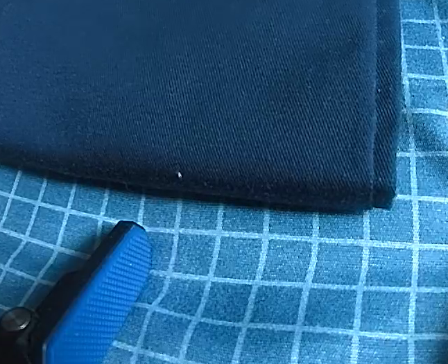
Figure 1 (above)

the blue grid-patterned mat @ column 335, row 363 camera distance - 91 mm.
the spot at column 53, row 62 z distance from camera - 141 mm.
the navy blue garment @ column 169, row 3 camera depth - 142 mm.
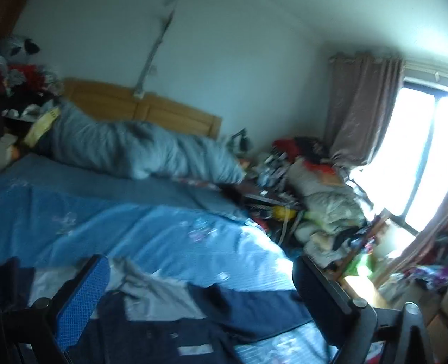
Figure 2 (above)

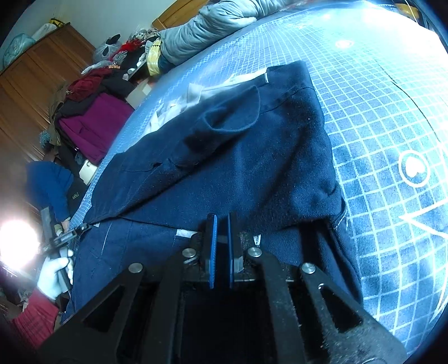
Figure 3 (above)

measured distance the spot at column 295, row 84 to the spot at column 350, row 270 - 173 mm.
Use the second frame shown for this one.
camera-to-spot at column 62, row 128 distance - 1095 mm.
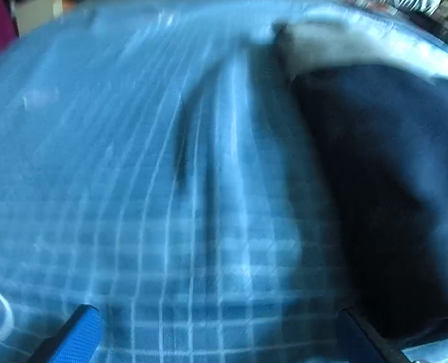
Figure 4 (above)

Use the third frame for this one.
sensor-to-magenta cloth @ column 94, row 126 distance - 939 mm.
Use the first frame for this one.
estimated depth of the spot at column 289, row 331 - 97 mm.
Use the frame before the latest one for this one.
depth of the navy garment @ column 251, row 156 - 144 mm.
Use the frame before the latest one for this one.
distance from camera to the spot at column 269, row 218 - 108 mm.
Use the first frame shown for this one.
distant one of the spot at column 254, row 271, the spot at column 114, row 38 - The spot at column 114, row 38.
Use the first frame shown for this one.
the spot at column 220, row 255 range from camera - 112 mm.
